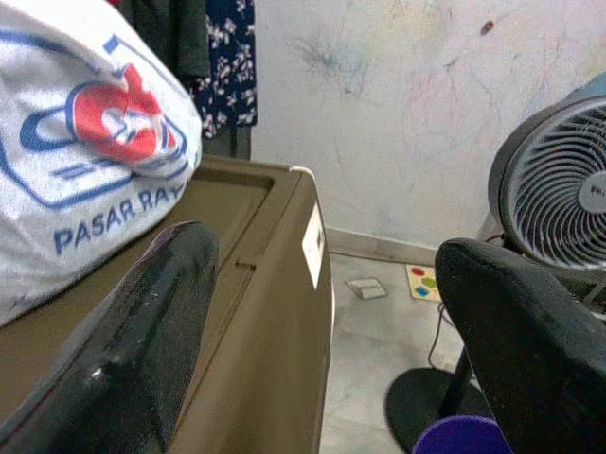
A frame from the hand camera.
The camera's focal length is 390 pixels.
farther of the spot at (82, 124) and the spot at (500, 400):
The spot at (82, 124)
the spot at (448, 17) depth (from camera):
1145 millimeters
estimated depth of the spot at (246, 323):
222 millimeters
extra depth of the spot at (248, 323) over the spot at (504, 302):
150 millimeters
the spot at (59, 170) distance from viewpoint:
217 millimeters
